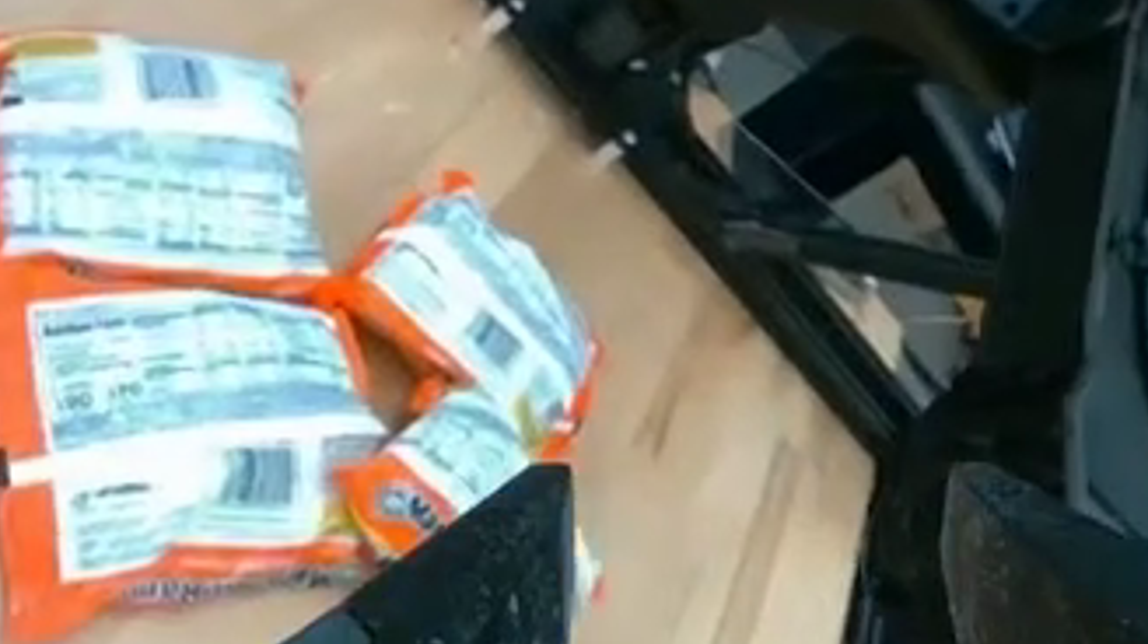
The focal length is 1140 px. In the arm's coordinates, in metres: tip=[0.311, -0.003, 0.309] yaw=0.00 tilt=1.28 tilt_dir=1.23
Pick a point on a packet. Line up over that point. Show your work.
Packet: at (176, 407)
Where the gripper would land: below the image
Error right in the image ≈ 0.040 m
Error up in the image ≈ 0.188 m
Image right, in the arm's axes = (cos(yaw), sin(yaw)) = (cos(0.00), sin(0.00)) = (1.000, 0.000)
Image up, in the arm's axes = (-sin(yaw), cos(yaw)) = (0.000, 1.000)
Move = error right × image right + error up × image up = 0.040 × (1.000, 0.000) + 0.188 × (0.000, 1.000) = (0.040, 0.188) m
New position = tip + move = (0.311, -0.003) + (0.040, 0.188) = (0.351, 0.185) m
Length of the move = √(0.040² + 0.188²) = 0.192 m
Lined up before moving (within 0.02 m)? 0.192 ≥ 0.02, so no
